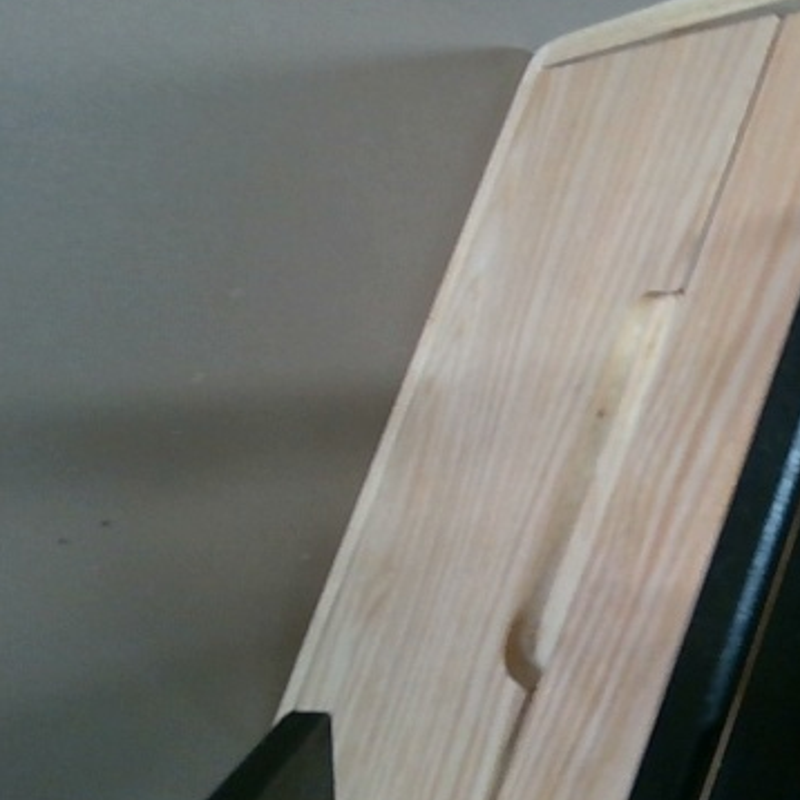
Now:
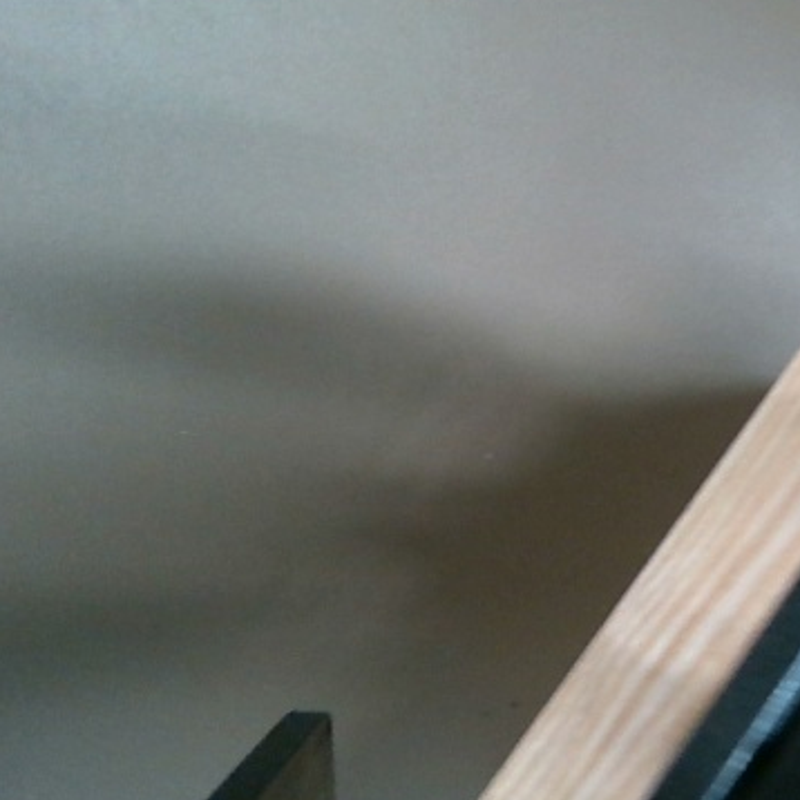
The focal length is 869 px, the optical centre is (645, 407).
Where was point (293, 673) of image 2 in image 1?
out of view
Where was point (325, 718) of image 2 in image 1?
on the gripper
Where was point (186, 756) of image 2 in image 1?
out of view
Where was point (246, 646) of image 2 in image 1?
out of view
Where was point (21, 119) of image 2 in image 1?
out of view
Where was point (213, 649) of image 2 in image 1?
out of view
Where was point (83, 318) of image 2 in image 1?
out of view
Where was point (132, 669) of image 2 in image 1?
out of view
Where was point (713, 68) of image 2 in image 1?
out of view
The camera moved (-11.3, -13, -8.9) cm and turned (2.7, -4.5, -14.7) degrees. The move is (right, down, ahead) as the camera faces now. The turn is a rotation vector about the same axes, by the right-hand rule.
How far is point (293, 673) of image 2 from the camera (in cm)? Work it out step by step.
Match in image 1: out of view, so can't triangulate
Depth ≈ 35.2 cm
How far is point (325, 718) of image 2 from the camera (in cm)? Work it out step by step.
Match in image 1: it moves with the camera, so can't triangulate
Depth ≈ 14.3 cm
